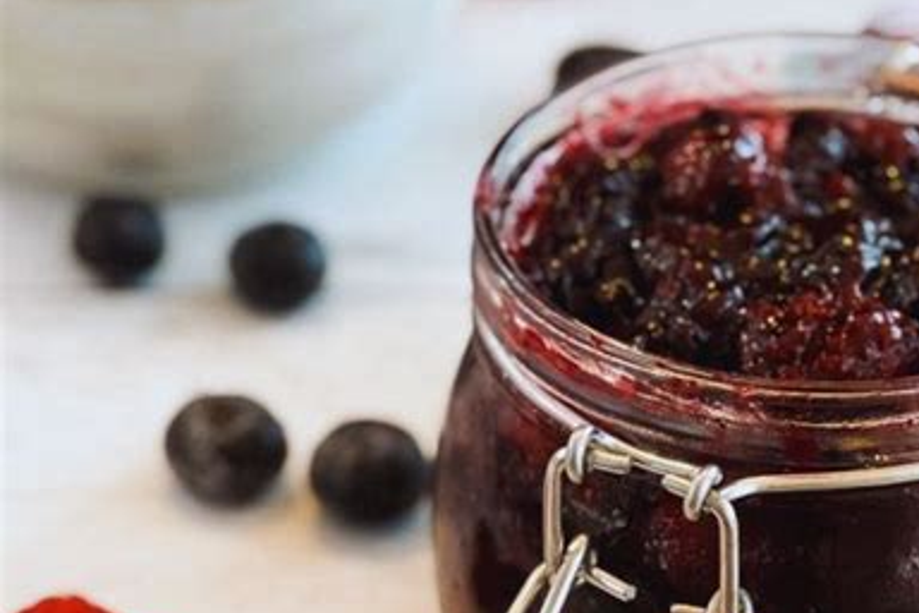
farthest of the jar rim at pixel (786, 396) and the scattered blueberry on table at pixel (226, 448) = the scattered blueberry on table
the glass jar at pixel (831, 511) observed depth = 45.9cm
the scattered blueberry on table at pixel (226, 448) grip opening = 1.6cm
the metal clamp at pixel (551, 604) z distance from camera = 46.1cm
